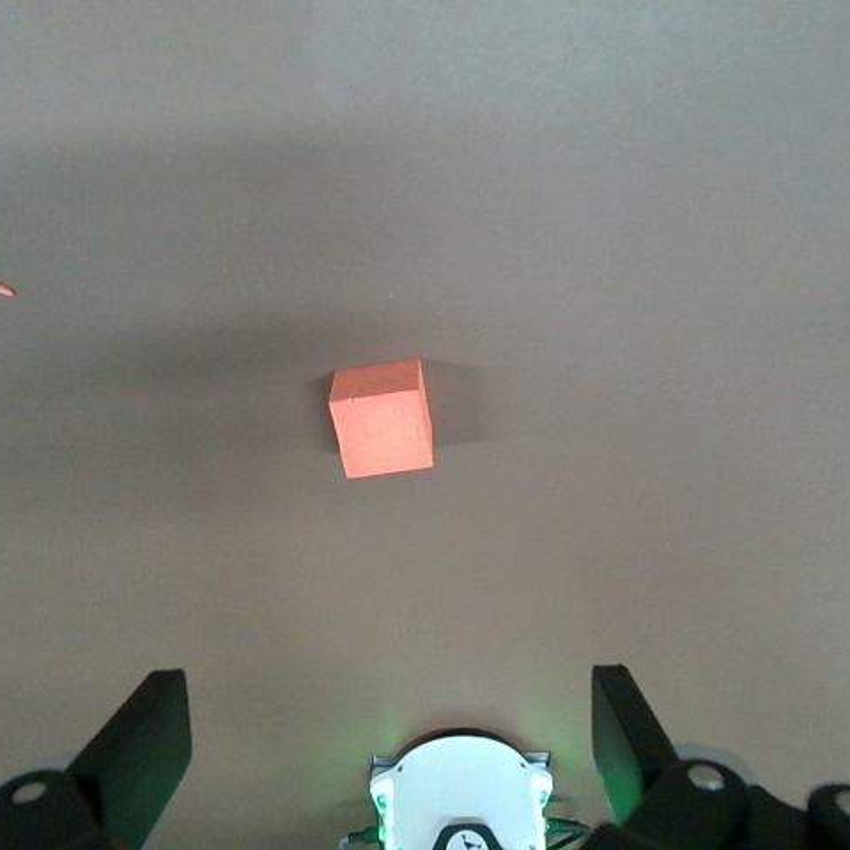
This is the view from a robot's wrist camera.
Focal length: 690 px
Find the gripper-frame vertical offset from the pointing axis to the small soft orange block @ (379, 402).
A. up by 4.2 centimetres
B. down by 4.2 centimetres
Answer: A. up by 4.2 centimetres
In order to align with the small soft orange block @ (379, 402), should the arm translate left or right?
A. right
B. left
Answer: B. left
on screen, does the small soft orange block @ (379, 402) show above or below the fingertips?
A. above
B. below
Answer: A. above
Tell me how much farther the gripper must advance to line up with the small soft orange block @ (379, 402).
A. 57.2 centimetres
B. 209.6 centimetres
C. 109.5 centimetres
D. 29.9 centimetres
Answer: D. 29.9 centimetres
